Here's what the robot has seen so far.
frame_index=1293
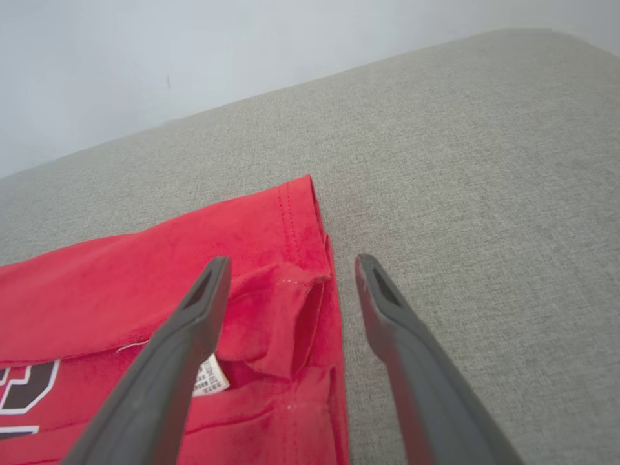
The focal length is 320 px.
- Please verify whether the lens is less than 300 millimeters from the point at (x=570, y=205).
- Yes
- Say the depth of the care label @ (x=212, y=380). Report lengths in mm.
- 124 millimeters.
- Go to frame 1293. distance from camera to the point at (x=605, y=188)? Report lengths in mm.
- About 155 millimeters from the camera.
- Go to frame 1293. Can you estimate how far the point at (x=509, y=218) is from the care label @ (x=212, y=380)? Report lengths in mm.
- About 156 millimeters.
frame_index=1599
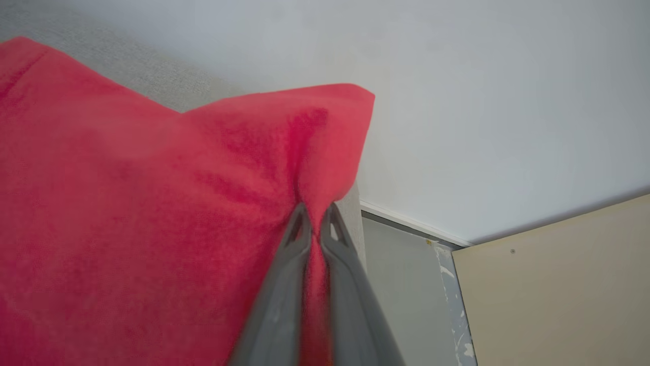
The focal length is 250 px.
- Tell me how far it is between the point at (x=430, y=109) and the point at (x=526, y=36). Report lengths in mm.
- Somewhere around 144 millimeters.
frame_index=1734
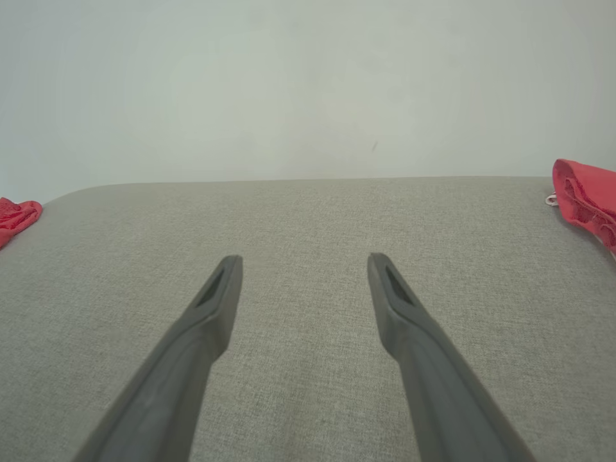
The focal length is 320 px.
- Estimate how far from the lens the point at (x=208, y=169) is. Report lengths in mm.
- Somewhere near 677 millimeters.
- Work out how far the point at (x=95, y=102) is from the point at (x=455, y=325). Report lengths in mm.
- 808 millimeters or so.
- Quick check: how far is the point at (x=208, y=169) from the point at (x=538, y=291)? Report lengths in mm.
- Close to 623 millimeters.
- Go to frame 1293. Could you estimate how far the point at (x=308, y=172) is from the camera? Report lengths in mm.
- Its depth is about 213 millimeters.
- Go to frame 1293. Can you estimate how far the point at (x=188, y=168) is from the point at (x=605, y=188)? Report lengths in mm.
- approx 268 millimeters
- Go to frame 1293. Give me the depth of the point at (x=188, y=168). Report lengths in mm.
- Somewhere near 259 millimeters.
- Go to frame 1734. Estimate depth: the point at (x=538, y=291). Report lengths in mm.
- 195 millimeters from the camera.
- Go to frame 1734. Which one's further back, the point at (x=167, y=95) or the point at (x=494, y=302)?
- The point at (x=167, y=95) is deeper.
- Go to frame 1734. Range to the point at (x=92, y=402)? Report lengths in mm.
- I'd say 185 millimeters.
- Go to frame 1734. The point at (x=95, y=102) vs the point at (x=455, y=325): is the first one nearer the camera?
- No
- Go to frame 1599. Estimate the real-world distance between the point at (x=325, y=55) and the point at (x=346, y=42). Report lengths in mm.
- Close to 31 millimeters.
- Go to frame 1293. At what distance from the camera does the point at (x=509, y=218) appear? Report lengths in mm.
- It's 154 millimeters away.
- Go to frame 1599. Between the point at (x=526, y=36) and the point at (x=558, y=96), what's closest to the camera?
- the point at (x=526, y=36)
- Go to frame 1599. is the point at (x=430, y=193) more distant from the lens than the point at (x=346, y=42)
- Yes
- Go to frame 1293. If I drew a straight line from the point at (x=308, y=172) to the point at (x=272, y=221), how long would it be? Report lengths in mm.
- ~62 millimeters
